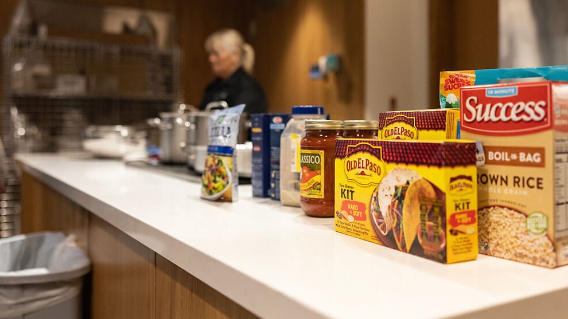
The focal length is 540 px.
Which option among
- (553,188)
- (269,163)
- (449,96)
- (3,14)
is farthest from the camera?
(3,14)

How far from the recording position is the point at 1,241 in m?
1.80

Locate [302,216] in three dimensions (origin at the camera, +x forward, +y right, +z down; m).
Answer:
(1.09, 0.04, 0.11)

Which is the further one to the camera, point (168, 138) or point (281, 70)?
point (281, 70)

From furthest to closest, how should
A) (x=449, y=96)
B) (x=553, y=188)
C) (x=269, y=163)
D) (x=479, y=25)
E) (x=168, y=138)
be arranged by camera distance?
(x=479, y=25) → (x=168, y=138) → (x=269, y=163) → (x=449, y=96) → (x=553, y=188)

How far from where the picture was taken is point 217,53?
3.53 metres

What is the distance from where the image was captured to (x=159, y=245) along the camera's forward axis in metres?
0.93

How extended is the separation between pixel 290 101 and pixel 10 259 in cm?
309

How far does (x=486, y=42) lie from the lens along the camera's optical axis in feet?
11.1

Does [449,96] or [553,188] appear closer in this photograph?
[553,188]

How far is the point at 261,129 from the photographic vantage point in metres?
1.35

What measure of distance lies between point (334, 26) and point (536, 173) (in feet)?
11.4

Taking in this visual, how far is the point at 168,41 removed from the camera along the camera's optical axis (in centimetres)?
472

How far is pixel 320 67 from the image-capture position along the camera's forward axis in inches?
162

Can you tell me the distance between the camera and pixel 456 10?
363 centimetres

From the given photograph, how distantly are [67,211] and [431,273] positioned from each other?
155 centimetres

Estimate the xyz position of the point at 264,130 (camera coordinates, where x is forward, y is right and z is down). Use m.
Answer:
(1.35, -0.05, -0.07)

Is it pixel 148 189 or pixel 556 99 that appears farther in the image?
pixel 148 189

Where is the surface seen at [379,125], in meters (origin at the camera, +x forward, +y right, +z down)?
(0.95, 0.17, -0.06)

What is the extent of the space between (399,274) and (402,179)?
148 mm

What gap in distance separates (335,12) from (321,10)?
22 centimetres

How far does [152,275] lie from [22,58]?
11.8ft

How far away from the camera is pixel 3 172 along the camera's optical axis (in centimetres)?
270
